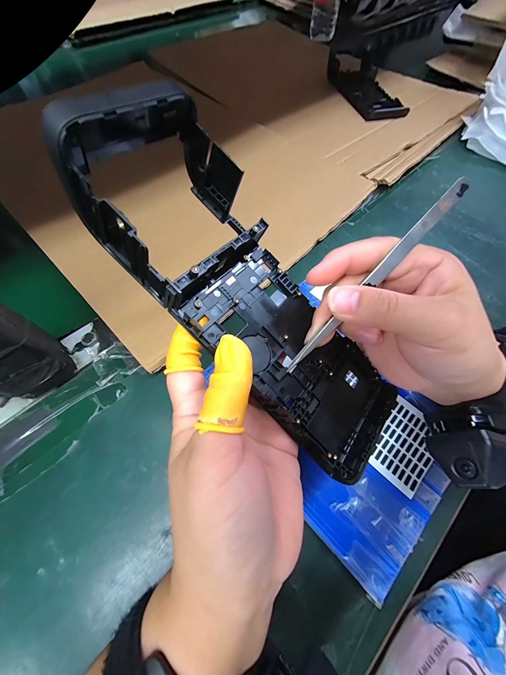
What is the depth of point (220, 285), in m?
0.120
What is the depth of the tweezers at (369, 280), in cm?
13.5
